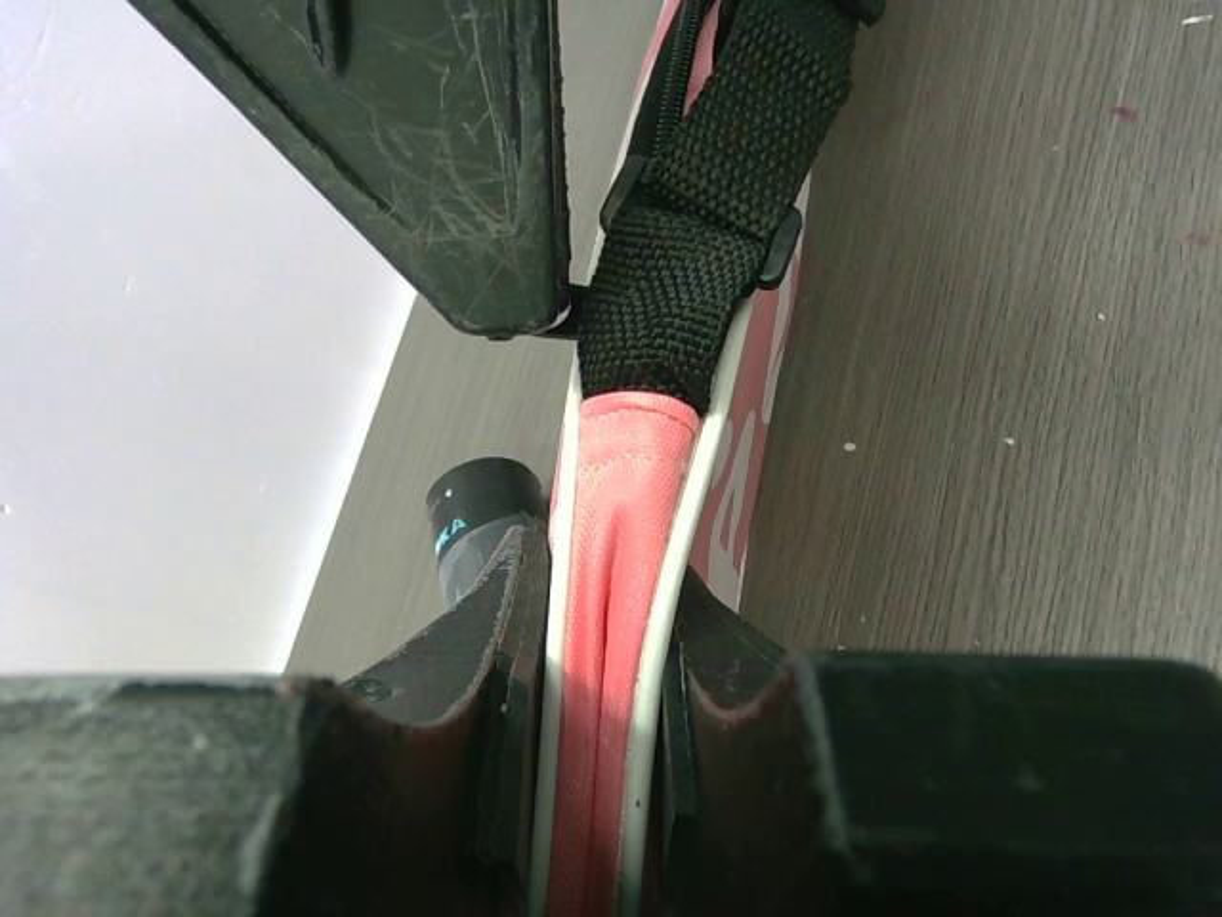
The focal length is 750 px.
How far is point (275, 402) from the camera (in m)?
0.670
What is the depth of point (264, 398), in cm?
66.4
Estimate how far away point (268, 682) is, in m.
0.037
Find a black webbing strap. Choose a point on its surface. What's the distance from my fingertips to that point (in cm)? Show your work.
Where the fingertips would meet: pixel (596, 554), depth: about 14.9 cm
Black webbing strap: pixel (690, 237), depth: about 9.9 cm
Forward = object depth - fingertip depth = 9.9 - 14.9 = -5.0 cm
Right of the fingertips: about 1.4 cm
Down from the fingertips: about -4.8 cm
Straight-line distance = sqrt(forward^2 + right^2 + down^2) = sqrt((-5.0)^2 + 1.4^2 + (-4.8)^2) = 7.1 cm
